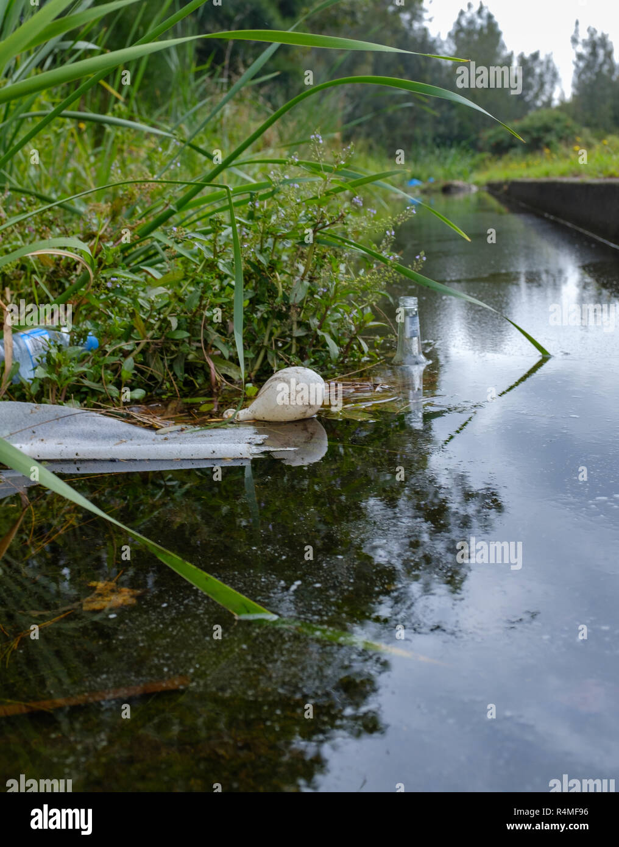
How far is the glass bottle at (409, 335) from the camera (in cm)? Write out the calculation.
Edge pixels: (409, 296), (409, 365)
Physical span ≈ 28.9 cm
Span in pixels = 365 − 296 = 69 px
Focal length ≈ 830 px
Distance = focal length × physical span ÷ span in pixels = 830 × 28.9 ÷ 69 = 347.6 cm
